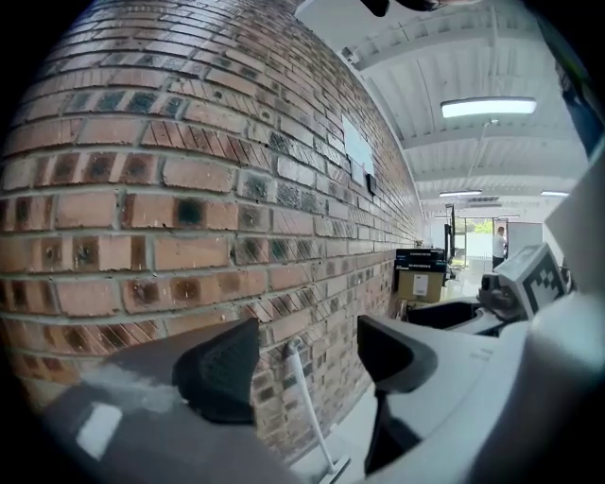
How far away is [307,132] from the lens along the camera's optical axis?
0.336 meters

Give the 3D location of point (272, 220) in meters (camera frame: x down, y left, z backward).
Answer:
(-0.049, 0.067, -0.273)

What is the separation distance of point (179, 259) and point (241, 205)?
130 millimetres

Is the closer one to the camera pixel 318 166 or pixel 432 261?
pixel 318 166

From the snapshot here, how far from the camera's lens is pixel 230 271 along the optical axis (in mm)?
216

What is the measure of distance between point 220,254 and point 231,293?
0.067m

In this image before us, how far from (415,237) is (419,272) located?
5.561ft

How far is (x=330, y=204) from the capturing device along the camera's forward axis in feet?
1.317

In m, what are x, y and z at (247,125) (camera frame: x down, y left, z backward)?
(-0.239, 0.118, -0.220)

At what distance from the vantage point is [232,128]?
0.201m

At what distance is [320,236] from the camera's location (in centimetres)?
37.5

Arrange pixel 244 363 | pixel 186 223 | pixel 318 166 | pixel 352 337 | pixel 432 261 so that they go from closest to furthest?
pixel 244 363, pixel 186 223, pixel 318 166, pixel 352 337, pixel 432 261

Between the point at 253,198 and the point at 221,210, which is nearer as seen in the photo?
the point at 221,210

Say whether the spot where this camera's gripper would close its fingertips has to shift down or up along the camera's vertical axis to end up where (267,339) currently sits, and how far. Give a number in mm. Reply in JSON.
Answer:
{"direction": "down", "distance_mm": 144}

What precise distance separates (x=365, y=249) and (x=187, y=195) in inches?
23.39

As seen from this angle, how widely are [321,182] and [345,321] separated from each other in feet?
1.568

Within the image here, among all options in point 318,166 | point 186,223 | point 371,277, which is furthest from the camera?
point 371,277

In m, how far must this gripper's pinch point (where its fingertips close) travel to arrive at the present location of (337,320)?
0.400

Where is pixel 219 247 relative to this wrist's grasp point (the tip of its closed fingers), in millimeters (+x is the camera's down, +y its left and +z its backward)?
(-51, 146, -95)

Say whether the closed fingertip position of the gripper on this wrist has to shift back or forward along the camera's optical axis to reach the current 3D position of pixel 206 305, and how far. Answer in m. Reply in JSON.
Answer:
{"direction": "forward", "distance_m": 0.077}

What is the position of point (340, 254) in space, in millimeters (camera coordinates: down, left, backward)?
(28, -107, -441)

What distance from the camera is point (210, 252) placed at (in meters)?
0.194

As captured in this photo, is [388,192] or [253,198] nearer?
[253,198]

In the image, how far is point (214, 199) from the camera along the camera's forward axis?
19.6 centimetres

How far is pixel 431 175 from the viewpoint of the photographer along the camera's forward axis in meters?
2.460

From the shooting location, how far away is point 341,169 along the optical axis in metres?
0.449

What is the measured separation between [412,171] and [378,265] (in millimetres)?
3392
